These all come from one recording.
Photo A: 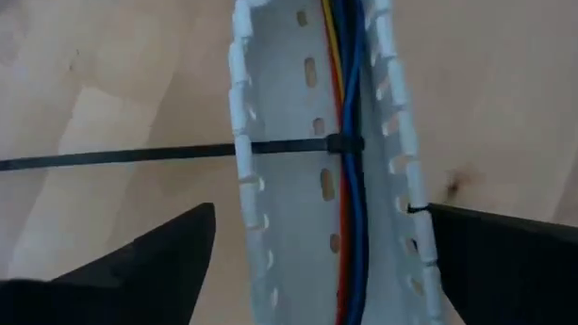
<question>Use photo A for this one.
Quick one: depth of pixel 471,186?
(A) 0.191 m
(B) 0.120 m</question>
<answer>B</answer>
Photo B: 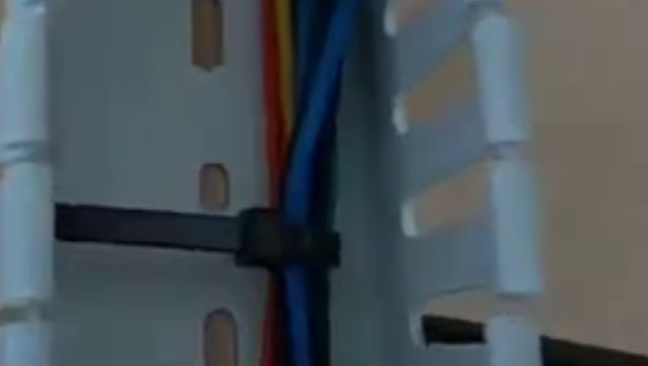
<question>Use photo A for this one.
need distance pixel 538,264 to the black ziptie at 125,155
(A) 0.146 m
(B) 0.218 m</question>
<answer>A</answer>
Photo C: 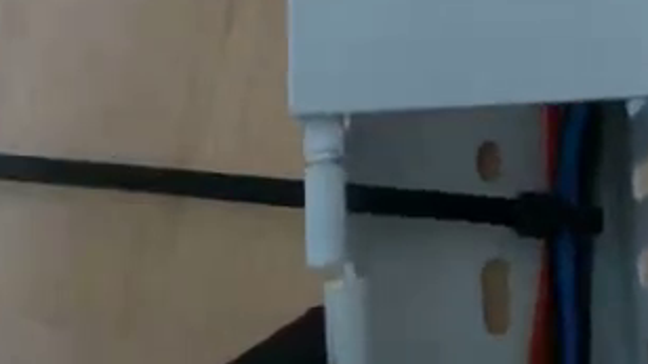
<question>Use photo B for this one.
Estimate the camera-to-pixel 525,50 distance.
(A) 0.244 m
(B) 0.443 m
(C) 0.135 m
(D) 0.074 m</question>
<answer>C</answer>
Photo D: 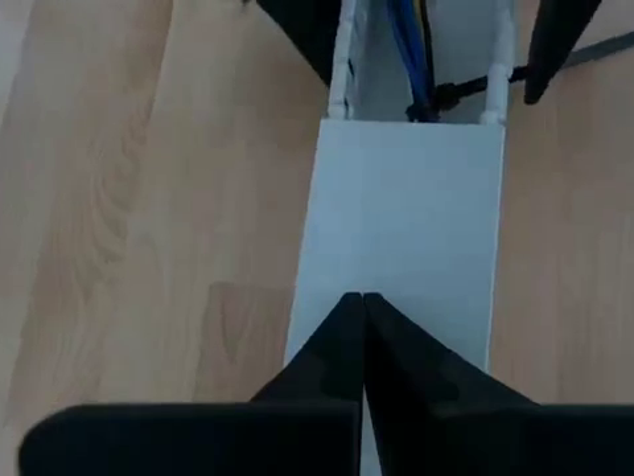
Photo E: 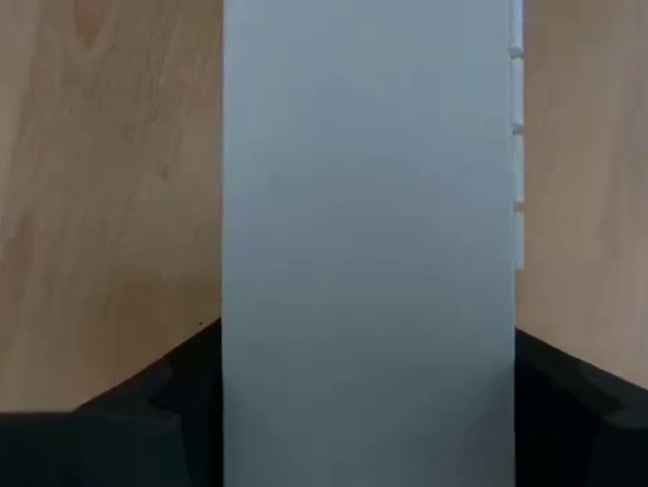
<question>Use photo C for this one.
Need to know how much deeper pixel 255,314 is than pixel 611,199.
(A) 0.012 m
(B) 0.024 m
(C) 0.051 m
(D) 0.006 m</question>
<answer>B</answer>
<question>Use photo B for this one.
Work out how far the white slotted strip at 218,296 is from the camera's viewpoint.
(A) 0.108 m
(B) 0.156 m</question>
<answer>A</answer>
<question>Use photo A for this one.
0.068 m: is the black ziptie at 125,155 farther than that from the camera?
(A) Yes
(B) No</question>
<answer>A</answer>
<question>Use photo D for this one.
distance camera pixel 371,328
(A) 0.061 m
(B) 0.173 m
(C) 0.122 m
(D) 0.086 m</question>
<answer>D</answer>
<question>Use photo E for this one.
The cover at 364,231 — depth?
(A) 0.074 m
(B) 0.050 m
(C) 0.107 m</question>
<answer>A</answer>
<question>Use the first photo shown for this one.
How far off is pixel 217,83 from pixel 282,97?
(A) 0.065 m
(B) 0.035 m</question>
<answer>B</answer>
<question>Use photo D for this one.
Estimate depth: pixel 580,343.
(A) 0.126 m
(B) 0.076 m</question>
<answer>A</answer>
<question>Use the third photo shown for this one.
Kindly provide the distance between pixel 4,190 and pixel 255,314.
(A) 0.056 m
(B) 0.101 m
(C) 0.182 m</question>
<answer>A</answer>
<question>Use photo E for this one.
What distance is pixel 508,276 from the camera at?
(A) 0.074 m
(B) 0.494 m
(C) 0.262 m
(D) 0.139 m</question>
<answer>A</answer>
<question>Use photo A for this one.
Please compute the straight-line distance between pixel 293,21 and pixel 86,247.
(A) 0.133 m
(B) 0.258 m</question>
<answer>A</answer>
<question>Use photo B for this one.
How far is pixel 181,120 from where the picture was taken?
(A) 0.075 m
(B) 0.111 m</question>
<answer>B</answer>
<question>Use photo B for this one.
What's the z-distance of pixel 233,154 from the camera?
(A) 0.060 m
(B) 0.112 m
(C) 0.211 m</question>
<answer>B</answer>
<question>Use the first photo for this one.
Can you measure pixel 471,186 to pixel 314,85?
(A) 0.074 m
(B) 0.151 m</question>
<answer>A</answer>
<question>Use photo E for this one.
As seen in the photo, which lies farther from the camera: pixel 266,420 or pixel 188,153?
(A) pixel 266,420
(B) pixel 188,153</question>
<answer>B</answer>
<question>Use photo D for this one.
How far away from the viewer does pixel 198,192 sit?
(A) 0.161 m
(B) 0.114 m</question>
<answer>A</answer>
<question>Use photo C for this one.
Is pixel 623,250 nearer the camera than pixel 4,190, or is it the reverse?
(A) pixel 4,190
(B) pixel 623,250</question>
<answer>B</answer>
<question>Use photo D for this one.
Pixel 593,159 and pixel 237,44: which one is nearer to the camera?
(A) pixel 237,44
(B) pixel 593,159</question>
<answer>B</answer>
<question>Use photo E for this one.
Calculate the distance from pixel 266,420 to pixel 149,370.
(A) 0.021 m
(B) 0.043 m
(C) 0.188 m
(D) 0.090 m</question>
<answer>A</answer>
